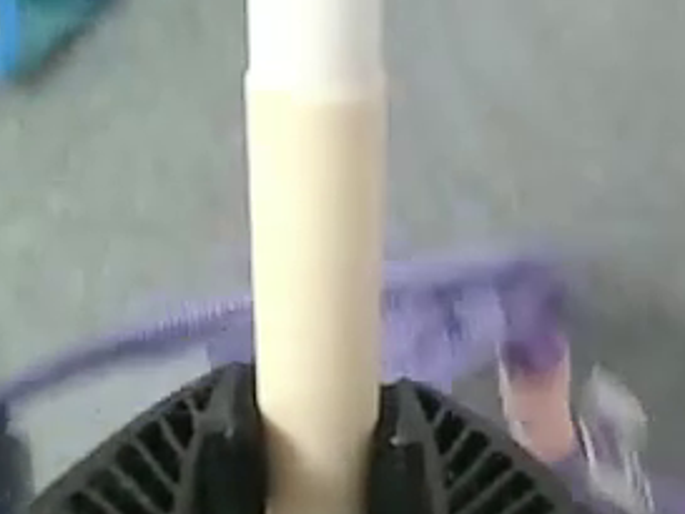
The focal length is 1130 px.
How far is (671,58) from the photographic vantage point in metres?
0.452

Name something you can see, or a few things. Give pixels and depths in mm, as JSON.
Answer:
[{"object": "pen", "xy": [317, 121], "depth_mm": 108}]

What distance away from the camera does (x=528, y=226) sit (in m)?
0.430

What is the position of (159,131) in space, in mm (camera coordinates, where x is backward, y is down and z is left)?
(-532, -59, 86)

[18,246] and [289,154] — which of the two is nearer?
[289,154]

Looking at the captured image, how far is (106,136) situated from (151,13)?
82 millimetres

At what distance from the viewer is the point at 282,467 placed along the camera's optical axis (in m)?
0.128

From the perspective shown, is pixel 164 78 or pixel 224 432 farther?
pixel 164 78

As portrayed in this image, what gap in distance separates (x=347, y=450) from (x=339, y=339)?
15 millimetres

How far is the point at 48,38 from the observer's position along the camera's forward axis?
1.910 feet

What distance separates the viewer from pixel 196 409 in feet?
0.411

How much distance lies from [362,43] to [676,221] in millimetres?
324

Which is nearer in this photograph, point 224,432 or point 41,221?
point 224,432

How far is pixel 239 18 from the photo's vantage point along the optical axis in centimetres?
55.8

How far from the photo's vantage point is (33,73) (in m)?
0.589

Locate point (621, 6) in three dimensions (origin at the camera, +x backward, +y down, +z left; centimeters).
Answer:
(-47.7, -10.8, -11.9)

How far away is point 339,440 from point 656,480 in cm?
25.8

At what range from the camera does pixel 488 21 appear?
499 mm
